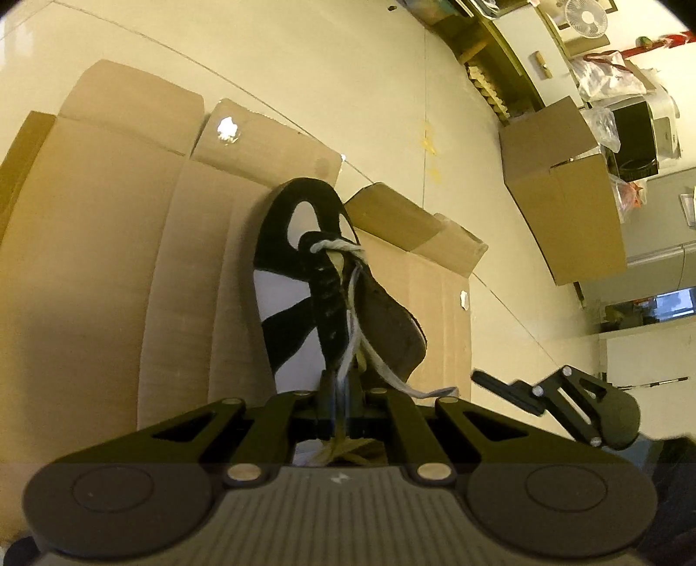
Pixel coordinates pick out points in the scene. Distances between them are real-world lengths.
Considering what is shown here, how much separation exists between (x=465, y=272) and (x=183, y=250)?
415 mm

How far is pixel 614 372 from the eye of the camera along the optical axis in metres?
2.304

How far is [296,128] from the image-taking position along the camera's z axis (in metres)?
0.325

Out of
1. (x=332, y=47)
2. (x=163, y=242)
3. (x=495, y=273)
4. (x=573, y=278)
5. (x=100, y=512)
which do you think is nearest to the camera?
(x=100, y=512)

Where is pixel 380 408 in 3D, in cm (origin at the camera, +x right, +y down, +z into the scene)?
(1.3, 3.3, 9.8)

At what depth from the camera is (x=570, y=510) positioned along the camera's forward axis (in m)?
0.038

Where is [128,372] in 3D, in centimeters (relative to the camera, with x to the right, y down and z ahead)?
(-14.0, 4.7, 18.0)

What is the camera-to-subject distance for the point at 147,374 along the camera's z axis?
18.9 cm

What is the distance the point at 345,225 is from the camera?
26.9cm

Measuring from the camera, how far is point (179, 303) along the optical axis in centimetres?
21.4

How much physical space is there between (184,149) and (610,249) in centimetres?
123.6

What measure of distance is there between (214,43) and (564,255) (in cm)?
118.3

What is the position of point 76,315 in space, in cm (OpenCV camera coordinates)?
(-17.2, 0.9, 16.1)

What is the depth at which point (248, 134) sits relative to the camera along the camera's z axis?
10.16 inches

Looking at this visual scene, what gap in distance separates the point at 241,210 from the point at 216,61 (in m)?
0.194

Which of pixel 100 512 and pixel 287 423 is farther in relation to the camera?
pixel 287 423

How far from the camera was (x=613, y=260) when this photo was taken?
0.860 m

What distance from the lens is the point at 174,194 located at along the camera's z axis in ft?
0.724

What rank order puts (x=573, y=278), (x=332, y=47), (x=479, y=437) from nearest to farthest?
(x=479, y=437) < (x=332, y=47) < (x=573, y=278)

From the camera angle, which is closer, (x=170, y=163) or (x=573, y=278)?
(x=170, y=163)

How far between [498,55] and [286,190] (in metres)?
1.235

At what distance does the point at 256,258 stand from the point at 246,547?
21.1cm

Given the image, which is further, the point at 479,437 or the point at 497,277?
the point at 497,277
